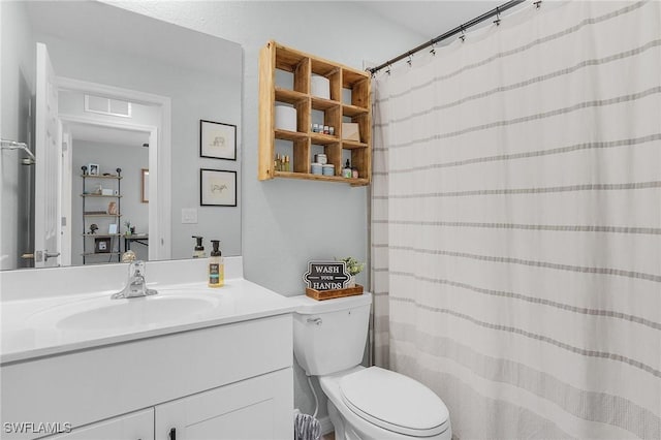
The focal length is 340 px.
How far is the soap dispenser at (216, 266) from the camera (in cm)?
146.7
